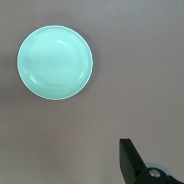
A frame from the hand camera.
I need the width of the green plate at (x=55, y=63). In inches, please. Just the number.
7.8
